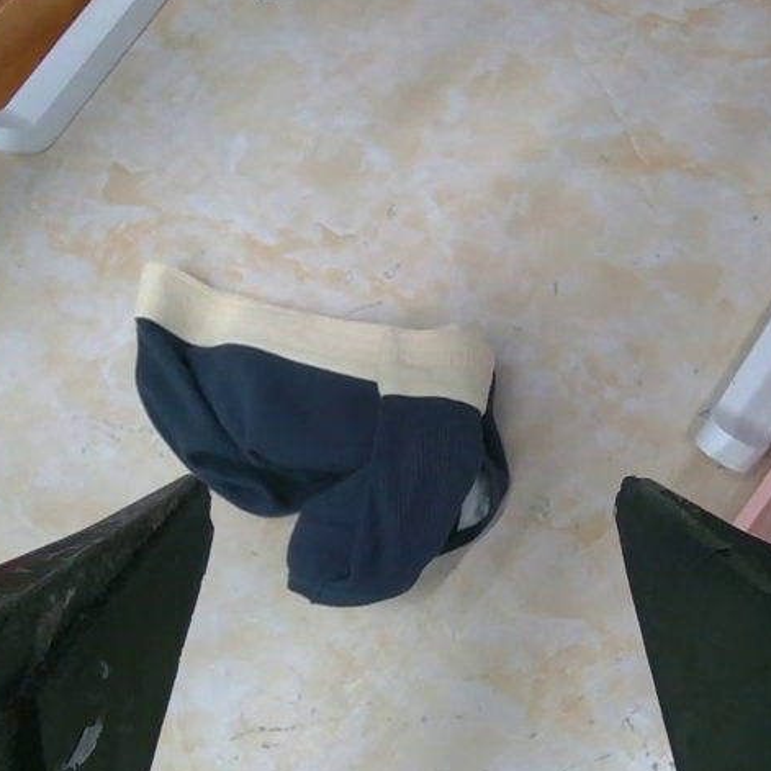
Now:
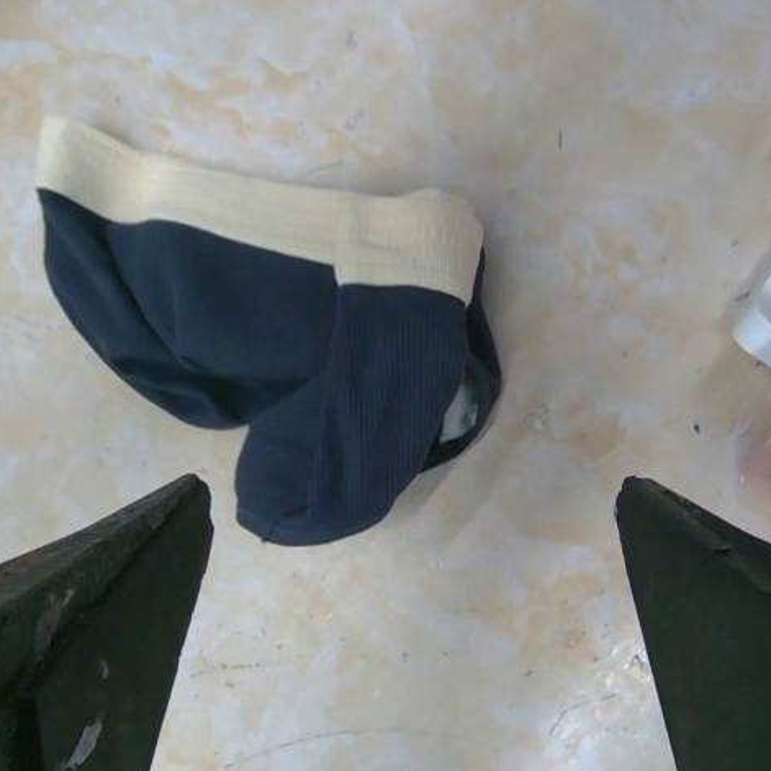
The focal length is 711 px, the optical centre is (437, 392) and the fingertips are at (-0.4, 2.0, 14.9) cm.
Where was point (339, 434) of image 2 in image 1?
[378, 513]
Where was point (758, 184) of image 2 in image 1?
[712, 325]
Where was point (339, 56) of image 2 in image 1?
[382, 223]
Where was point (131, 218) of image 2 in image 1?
[209, 342]
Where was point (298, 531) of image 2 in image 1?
[343, 593]
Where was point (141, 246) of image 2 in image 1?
[217, 364]
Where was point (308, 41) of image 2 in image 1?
[357, 211]
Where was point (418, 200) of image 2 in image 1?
[443, 332]
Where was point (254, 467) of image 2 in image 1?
[304, 543]
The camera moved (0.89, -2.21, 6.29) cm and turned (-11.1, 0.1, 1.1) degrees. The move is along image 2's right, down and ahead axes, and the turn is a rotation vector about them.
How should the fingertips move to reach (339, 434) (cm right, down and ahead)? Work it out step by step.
Same point in image 1: (378, 513)
Lens distortion: small
Without the rotation = (378, 513) rotated by (11.1, -0.1, -1.1) degrees = (379, 375)
Shift in y = 375 − 434 = -59 px
Pixels from centre = 375 − 392 = -17 px
Depth = (focal length × move down − pixels from centre × move ahead) ÷ shift = (711 × (-2.21) − (-17) × 6.29) ÷ (-59) = (-1571.31 − (-106.93)) ÷ (-59) = -1464.38 ÷ (-59) = 24.8 cm
Right of the camera = (x − centre x) × depth ÷ focal length = (339 − 437) × 24.8 ÷ 711 = -3.4 cm
Down from the camera = (y − centre y) × depth ÷ focal length = (434 − 392) × 24.8 ÷ 711 = 1.5 cm
From the fingertips = (right, down, depth) − fingertips = (-3.4, 1.5, 24.8) − (-0.4, 2.0, 14.9) = (-3.0, -0.5, 9.9) cm
Between the fingers? no
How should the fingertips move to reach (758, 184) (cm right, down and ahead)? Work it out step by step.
Same point in image 1: (712, 325)
Lens distortion: small
Without the rotation = (712, 325) rotated by (11.1, -0.1, -1.1) degrees = (719, 176)
Shift in x = 719 − 758 = -39 px
Pixels from centre = 719 − 437 = 282 px
Depth = (focal length × move right − pixels from centre × move ahead) ÷ shift = (711 × 0.89 − 282 × 6.29) ÷ (-39) = (632.79 − 1773.78) ÷ (-39) = -1140.99 ÷ (-39) = 29.3 cm
Right of the camera ≈ 13.3 cm
Down from the camera ≈ -8.7 cm
From the fingertips = (right, down, depth) − fingertips = (13.3, -8.7, 29.3) − (-0.4, 2.0, 14.9) = (13.7, -10.7, 14.4) cm
Between the fingers? no
